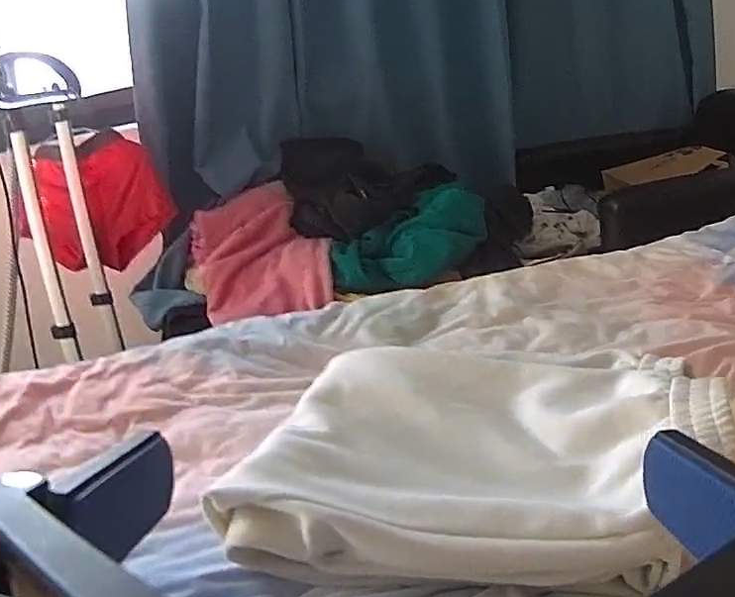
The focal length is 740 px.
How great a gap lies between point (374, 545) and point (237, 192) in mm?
1426

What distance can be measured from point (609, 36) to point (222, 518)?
1.81 meters

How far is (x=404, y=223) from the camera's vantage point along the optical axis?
1467 mm

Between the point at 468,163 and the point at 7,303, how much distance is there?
1265 mm

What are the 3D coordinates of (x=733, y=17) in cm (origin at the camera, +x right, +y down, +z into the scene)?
(101.1, -77.6, 176.2)

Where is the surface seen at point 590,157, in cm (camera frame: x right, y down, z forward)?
(59.6, -37.5, 188.8)

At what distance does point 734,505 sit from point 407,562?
1.116 ft

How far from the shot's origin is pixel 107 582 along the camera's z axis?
0.228 feet

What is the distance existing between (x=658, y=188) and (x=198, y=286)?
0.98 m

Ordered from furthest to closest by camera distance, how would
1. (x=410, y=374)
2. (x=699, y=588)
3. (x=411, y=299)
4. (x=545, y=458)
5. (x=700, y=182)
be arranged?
(x=700, y=182)
(x=411, y=299)
(x=410, y=374)
(x=545, y=458)
(x=699, y=588)

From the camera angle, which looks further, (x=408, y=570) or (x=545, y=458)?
(x=545, y=458)

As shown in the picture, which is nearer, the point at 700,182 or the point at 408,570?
the point at 408,570

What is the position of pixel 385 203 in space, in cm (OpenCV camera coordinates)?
(3.7, -19.7, 152.4)

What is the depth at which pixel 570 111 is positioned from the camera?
190.7 centimetres

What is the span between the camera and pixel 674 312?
2.533 ft

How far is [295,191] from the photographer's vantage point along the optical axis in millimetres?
1713

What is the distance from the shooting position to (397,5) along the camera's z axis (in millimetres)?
1755

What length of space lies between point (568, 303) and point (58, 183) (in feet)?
3.72

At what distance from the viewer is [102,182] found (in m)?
1.47

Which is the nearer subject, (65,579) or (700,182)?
(65,579)

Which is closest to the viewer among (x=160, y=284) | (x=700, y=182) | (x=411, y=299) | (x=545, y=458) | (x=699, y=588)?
(x=699, y=588)

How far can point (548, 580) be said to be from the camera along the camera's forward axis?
1.324ft

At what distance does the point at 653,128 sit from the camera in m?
1.96
